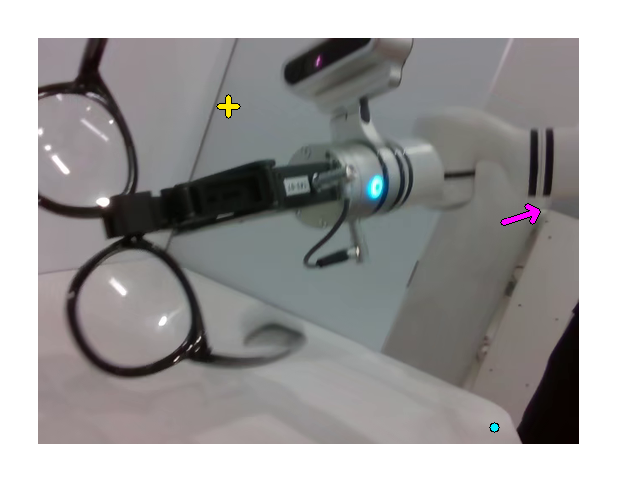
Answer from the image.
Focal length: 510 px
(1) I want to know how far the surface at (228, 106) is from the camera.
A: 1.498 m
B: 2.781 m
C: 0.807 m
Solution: C
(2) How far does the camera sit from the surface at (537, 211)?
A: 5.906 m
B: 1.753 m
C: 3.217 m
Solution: B
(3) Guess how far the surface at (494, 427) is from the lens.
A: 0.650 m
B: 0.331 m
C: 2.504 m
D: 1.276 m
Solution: A
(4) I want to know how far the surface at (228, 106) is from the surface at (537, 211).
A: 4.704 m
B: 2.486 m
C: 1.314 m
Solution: C
